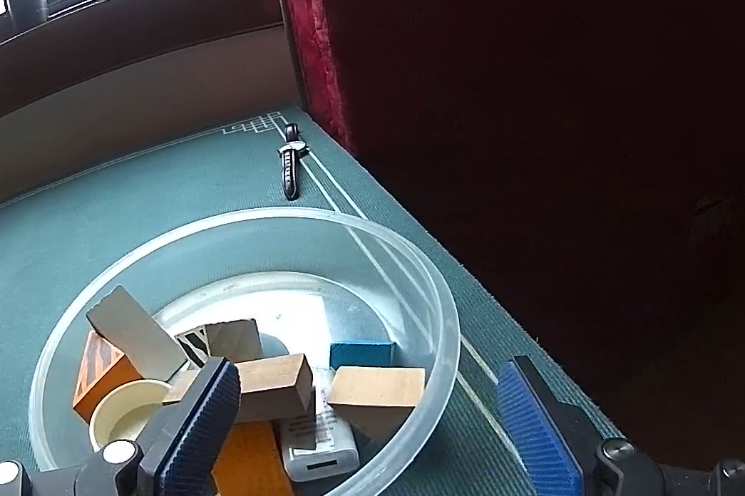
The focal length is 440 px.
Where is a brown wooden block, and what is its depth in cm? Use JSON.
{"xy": [375, 398], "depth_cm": 17.3}
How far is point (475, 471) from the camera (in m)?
0.167
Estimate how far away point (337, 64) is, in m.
0.432
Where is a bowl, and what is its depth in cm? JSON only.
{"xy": [319, 279], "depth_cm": 28.5}
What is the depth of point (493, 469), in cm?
16.6
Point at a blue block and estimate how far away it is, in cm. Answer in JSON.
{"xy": [367, 353], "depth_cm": 20.7}
